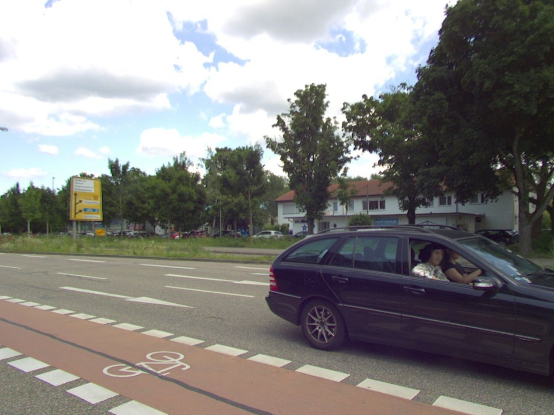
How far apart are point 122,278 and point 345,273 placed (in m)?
9.84

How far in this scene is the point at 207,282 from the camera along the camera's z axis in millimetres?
11743

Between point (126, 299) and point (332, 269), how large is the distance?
5.78 metres

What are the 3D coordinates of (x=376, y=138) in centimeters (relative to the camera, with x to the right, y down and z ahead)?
(665, -449, 2918)

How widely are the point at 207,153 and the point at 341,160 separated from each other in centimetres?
3368

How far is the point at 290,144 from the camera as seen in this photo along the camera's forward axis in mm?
40500

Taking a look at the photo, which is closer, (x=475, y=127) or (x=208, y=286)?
(x=208, y=286)

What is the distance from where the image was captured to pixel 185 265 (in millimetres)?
17407

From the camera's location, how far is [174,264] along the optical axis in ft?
58.7

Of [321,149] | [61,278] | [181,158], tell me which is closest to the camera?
[61,278]

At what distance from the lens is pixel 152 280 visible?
40.7 ft

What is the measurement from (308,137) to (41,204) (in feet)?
135

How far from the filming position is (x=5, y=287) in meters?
11.6

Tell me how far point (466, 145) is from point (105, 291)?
16.6m

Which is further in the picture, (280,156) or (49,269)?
(280,156)

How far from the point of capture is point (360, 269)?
4892 mm

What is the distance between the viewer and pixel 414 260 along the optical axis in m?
5.55

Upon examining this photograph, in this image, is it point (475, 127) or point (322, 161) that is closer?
point (475, 127)

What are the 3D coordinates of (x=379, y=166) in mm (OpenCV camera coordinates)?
(8676, -3356, 37012)

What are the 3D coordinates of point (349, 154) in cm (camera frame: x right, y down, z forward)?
(653, -466, 3928)

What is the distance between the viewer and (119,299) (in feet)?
29.7

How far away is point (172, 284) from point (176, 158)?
45.3m

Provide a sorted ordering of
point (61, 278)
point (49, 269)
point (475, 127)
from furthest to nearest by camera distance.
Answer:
point (475, 127), point (49, 269), point (61, 278)
